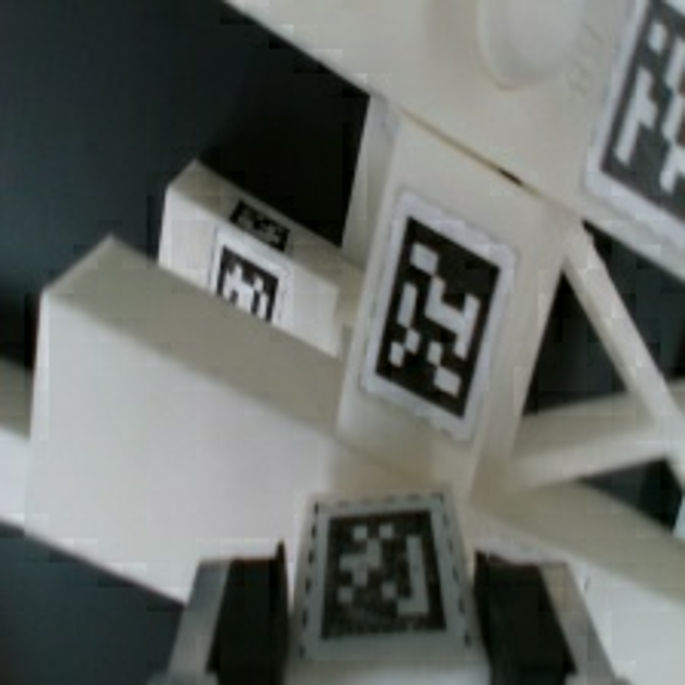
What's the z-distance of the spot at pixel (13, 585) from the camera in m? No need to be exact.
Approximately 0.22 m.
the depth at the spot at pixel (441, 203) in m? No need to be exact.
The camera is 0.10 m from the spot at pixel (441, 203).
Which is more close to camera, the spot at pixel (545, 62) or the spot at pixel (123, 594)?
That's the spot at pixel (545, 62).
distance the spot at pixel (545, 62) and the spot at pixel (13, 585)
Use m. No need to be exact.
The distance is about 0.25 m.
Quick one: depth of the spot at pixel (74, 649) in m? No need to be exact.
It's about 0.22 m away.
